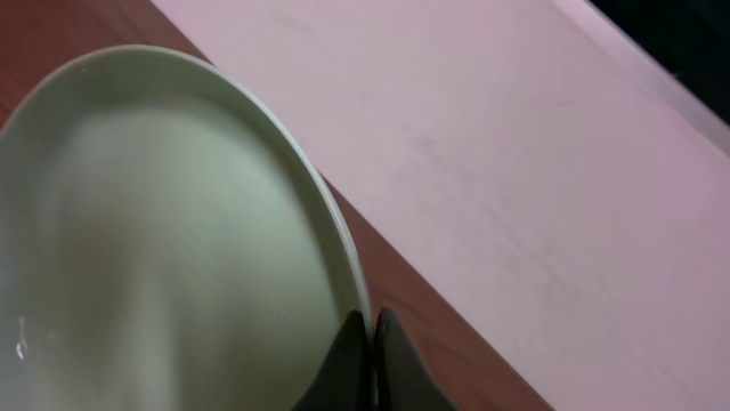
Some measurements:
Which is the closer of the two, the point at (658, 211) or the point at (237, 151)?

the point at (237, 151)

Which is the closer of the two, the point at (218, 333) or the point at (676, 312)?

the point at (218, 333)

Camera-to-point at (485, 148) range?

44.9 centimeters

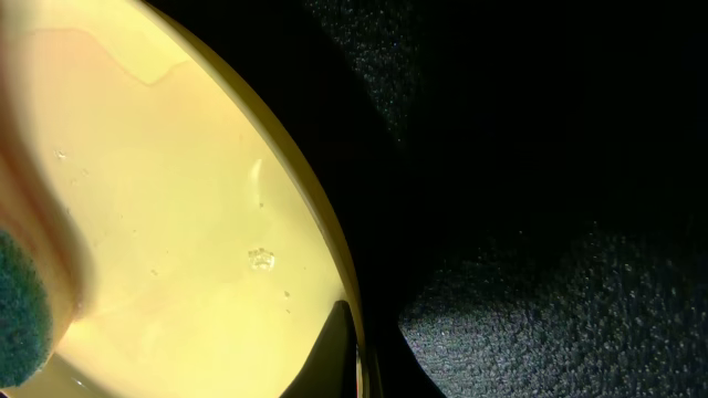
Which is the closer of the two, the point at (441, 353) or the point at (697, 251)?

the point at (697, 251)

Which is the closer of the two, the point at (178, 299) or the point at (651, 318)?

the point at (651, 318)

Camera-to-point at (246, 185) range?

9.3 centimeters

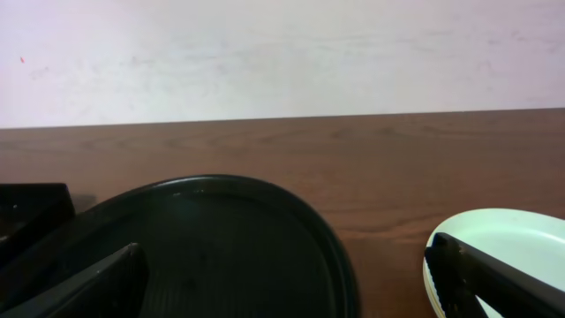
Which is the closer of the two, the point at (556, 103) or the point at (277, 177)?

the point at (277, 177)

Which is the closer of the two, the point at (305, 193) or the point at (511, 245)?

the point at (511, 245)

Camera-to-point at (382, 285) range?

26.3 centimeters

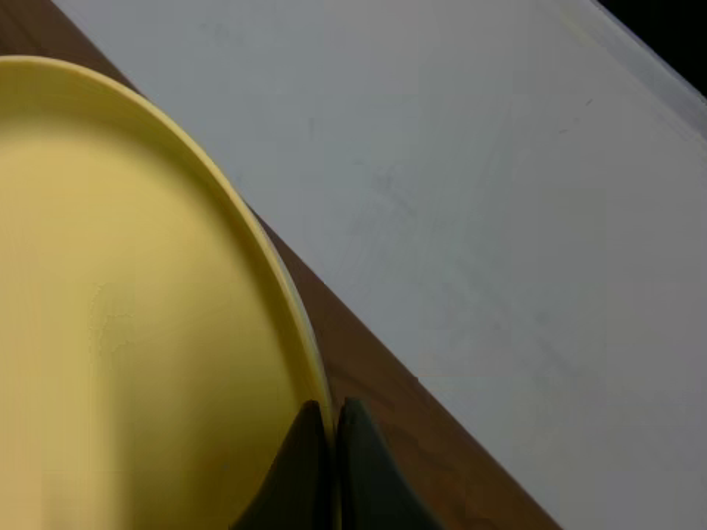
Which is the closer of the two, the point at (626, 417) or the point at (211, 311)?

the point at (211, 311)

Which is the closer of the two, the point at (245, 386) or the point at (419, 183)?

the point at (245, 386)

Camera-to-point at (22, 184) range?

12.7 centimeters

